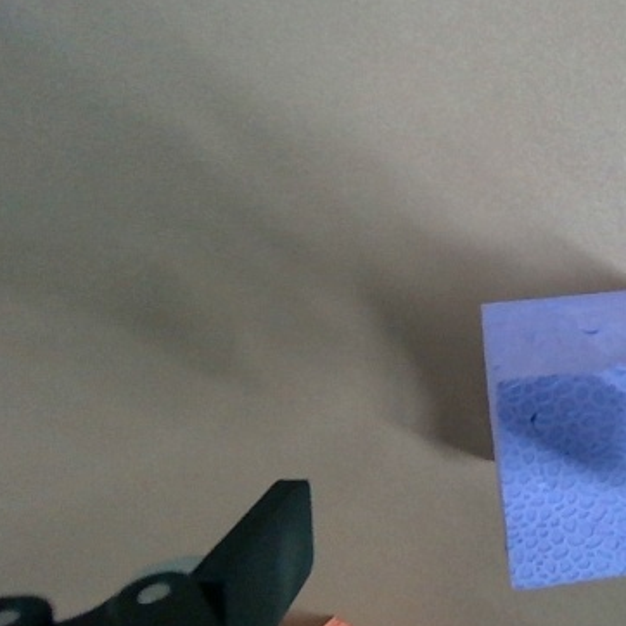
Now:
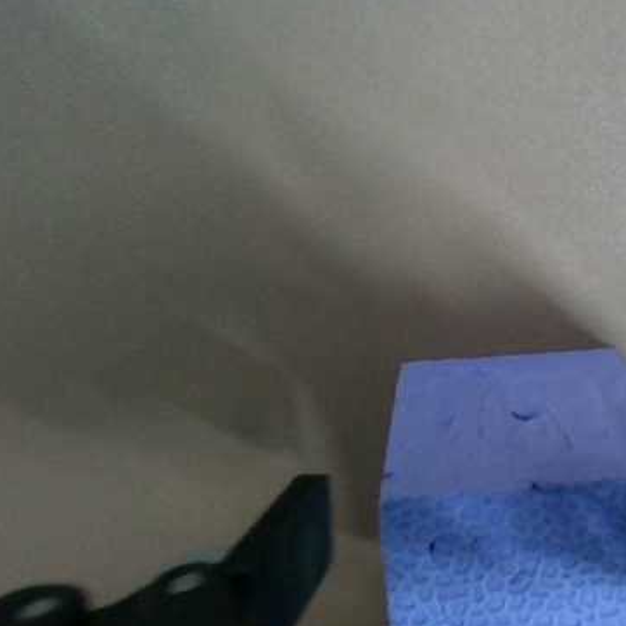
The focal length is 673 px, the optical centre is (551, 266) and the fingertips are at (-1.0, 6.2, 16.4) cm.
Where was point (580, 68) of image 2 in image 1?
[612, 62]
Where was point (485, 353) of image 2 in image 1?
[549, 295]
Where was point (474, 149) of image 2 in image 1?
[530, 131]
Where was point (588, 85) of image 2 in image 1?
[619, 76]
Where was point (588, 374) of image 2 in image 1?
out of view
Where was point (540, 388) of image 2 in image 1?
[599, 314]
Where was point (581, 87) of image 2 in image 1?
[613, 77]
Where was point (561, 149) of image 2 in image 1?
[598, 128]
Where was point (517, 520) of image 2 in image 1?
[598, 395]
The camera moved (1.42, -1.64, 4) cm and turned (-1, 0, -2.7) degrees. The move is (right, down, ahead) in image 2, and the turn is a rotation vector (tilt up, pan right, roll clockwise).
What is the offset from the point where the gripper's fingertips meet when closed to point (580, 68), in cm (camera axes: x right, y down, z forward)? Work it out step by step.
Same point in image 1: (612, 62)
Lens distortion: small
With the camera's turn undone = (612, 62) rotated by (1, 0, 2.7) degrees = (622, 52)
Parallax in x = 622 − 580 = 42 px
Pixels from centre = 622 − 551 = 71 px
Depth = (focal length × move right − pixels from centre × move ahead) ÷ parallax = (673 × 1.42 − 71 × 4) ÷ 42 = (955.66 − 284) ÷ 42 = 671.66 ÷ 42 = 16.0 cm
Right of the camera = (x − centre x) × depth ÷ focal length = (580 − 551) × 16.0 ÷ 673 = 0.7 cm
Down from the camera = (y − centre y) × depth ÷ focal length = (68 − 266) × 16.0 ÷ 673 = -4.7 cm
From the fingertips = (right, down, depth) − fingertips = (0.7, -4.7, 16.0) − (-1.0, 6.2, 16.4) = (1.7, -10.9, -0.4) cm
Would closing now pinch that exact spot? no
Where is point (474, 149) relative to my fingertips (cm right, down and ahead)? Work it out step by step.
Same point in image 1: (530, 131)
Lens distortion: small
With the camera's turn undone = (530, 131) rotated by (1, 0, 2.7) degrees = (537, 118)
Parallax in x = 537 − 474 = 63 px
Pixels from centre = 537 − 551 = -14 px
Depth = (focal length × move right − pixels from centre × move ahead) ÷ parallax = (673 × 1.42 − (-14) × 4) ÷ 63 = (955.66 − (-56)) ÷ 63 = 1011.66 ÷ 63 = 16.1 cm
Right of the camera = (x − centre x) × depth ÷ focal length = (474 − 551) × 16.1 ÷ 673 = -1.8 cm
Down from the camera = (y − centre y) × depth ÷ focal length = (149 − 266) × 16.1 ÷ 673 = -2.8 cm
From the fingertips = (right, down, depth) − fingertips = (-1.8, -2.8, 16.1) − (-1.0, 6.2, 16.4) = (-0.8, -9.0, -0.3) cm
Would closing now pinch that exact spot? no
